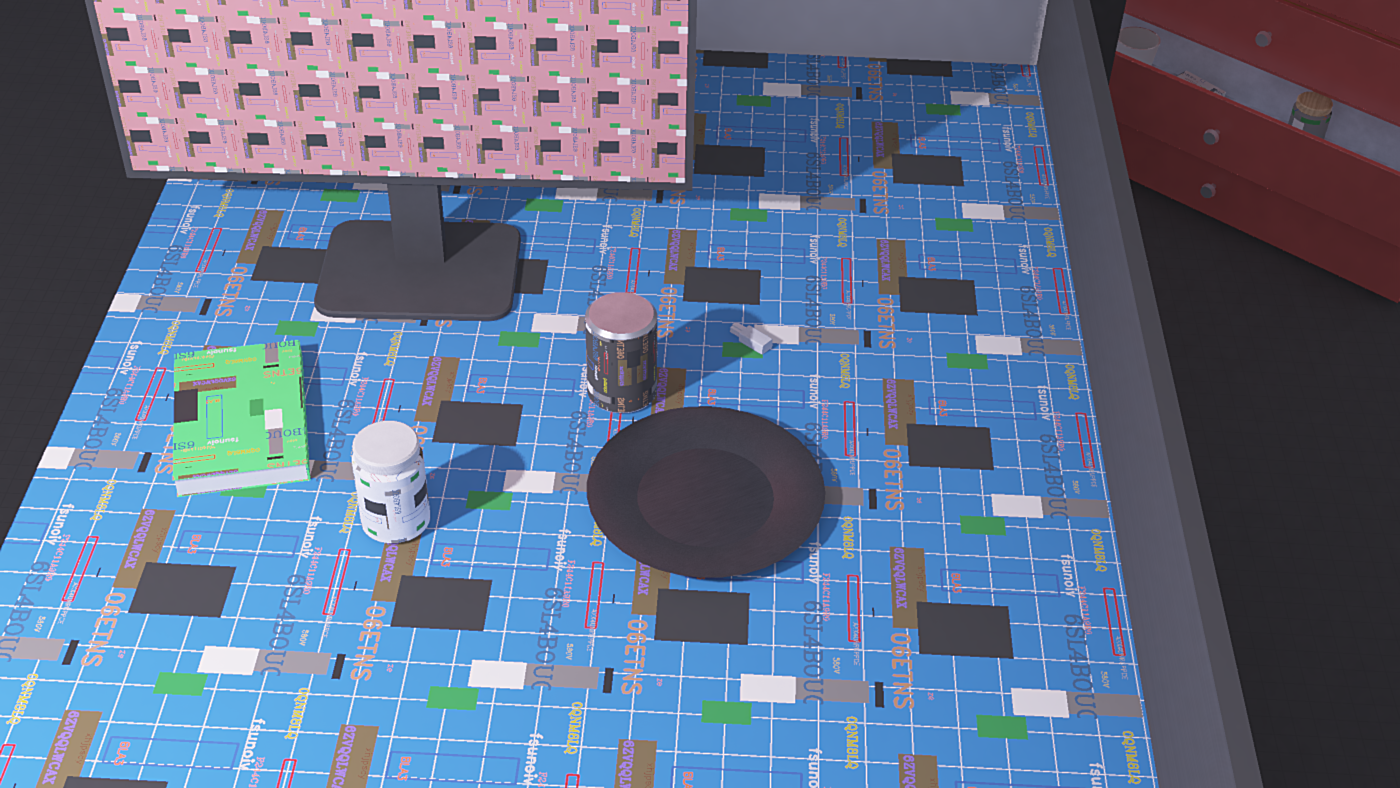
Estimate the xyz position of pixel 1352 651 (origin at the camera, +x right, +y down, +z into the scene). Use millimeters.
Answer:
(960, 379, 2622)

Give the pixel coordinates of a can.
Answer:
(621, 352)

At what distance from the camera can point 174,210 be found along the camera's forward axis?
2.106 m

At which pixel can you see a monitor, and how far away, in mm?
[406,118], 1885 mm

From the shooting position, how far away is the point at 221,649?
5.335 feet

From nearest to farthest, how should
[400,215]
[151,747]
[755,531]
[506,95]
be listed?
1. [151,747]
2. [755,531]
3. [506,95]
4. [400,215]

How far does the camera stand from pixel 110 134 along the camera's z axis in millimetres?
3511

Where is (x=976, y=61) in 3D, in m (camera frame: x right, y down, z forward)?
(0.370, -0.445, 2.386)

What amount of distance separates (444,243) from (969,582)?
72.6cm

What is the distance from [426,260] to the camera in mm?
2027

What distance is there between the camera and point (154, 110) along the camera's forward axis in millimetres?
1880

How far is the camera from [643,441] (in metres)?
1.822

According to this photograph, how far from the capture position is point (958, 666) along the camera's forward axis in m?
1.632

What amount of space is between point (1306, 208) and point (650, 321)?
1.841 meters

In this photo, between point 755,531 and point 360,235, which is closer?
point 755,531

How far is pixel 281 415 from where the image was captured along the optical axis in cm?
181.9

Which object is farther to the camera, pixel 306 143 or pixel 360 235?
pixel 360 235

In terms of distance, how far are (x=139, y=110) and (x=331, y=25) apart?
0.240m

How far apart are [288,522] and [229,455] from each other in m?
0.098
